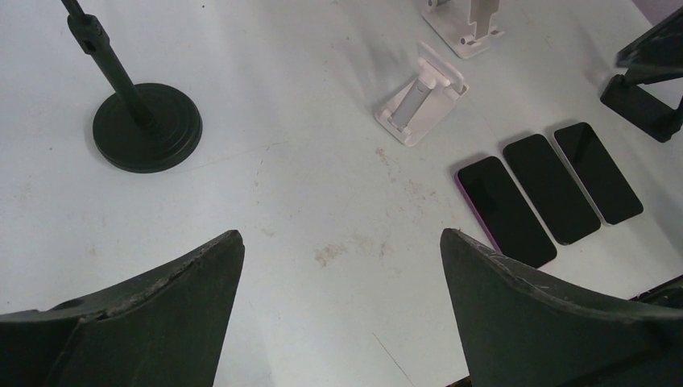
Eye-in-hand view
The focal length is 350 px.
| TCP to the white folding stand at (x=413, y=104) along tool axis (cm) | 25.7 |
| the white folding stand at (x=413, y=104) side relative to gripper (left/right) | right |
| sideways alignment to the black stand at (x=148, y=120) (cm) | 21.1 to the left |
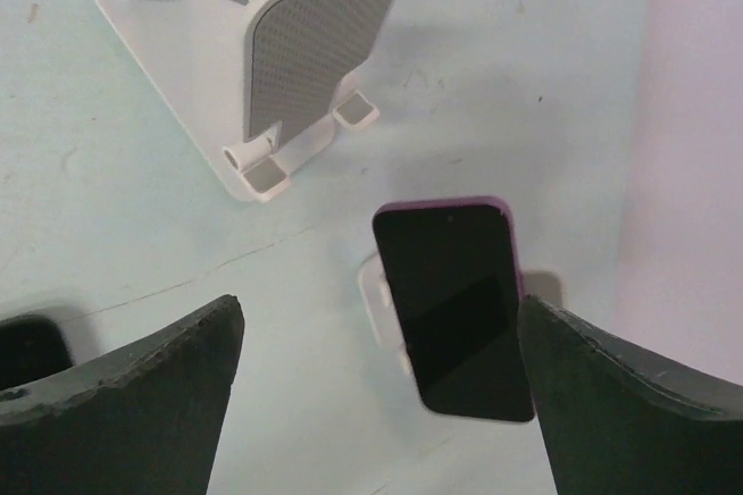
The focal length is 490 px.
| TCP to the white folding stand at (x=245, y=65) along tool axis (cm) | 3.6 |
| the dark phone at (x=11, y=352) side relative to gripper (left/right) | left |
| sideways alignment to the white folding stand at (x=245, y=65) (cm) | 3.4 to the left |
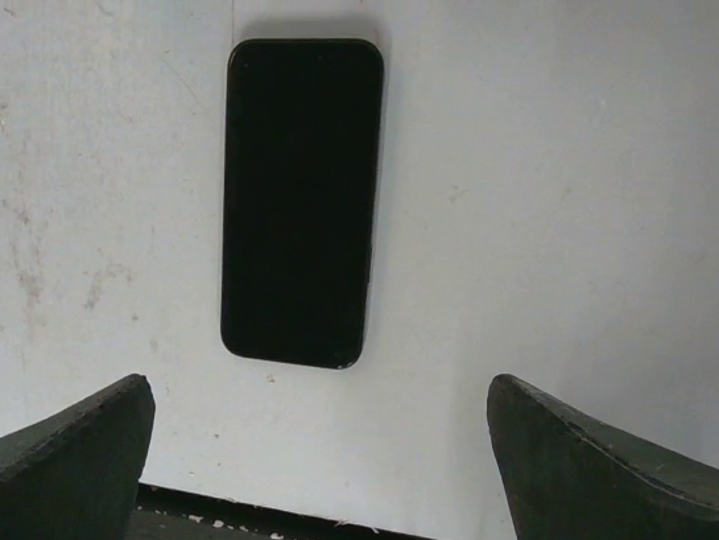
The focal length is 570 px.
| TCP to the black phone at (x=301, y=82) along tool axis (cm) | 15.9 |
| sideways alignment to the black phone (cm) | 0.8 to the left |
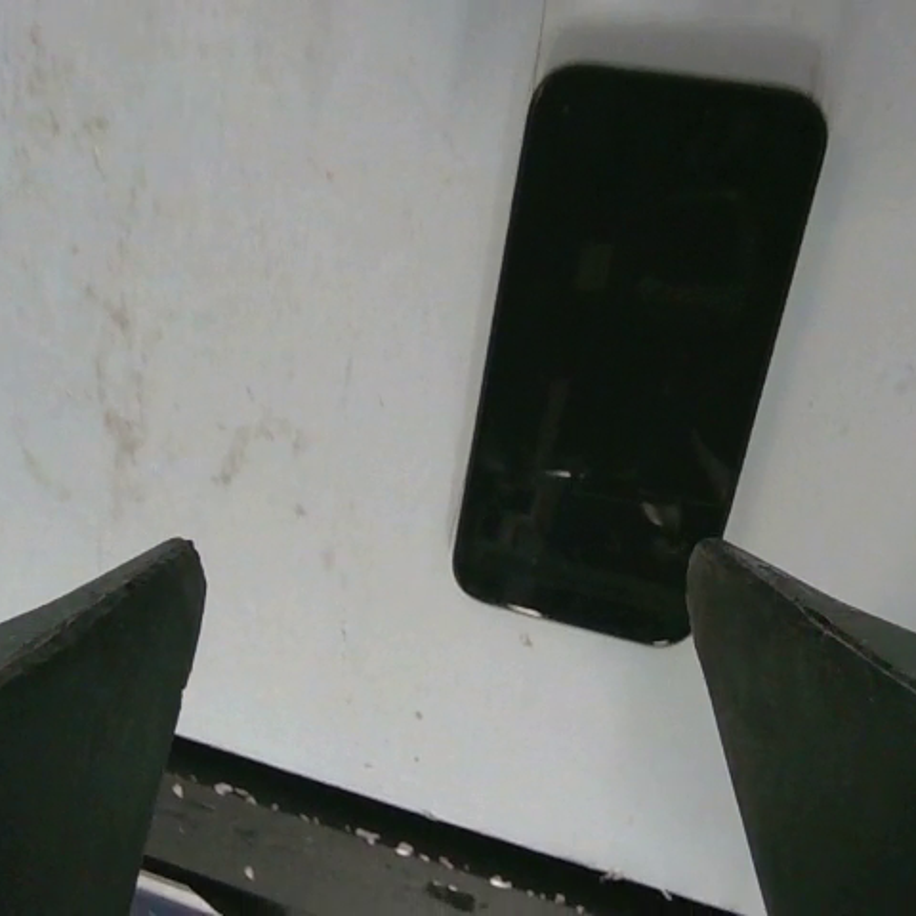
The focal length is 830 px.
| TCP to the black phone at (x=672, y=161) along tool axis (cm) | 10.3 |
| sideways alignment to the black phone (cm) | 5.6 to the right |
